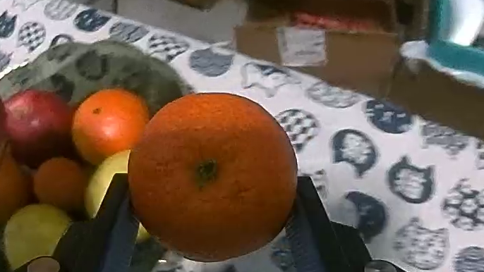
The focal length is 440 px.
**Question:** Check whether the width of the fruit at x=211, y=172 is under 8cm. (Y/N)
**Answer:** Y.

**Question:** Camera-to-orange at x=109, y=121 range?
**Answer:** Around 32.6cm.

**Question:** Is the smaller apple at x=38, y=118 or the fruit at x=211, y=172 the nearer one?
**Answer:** The fruit.

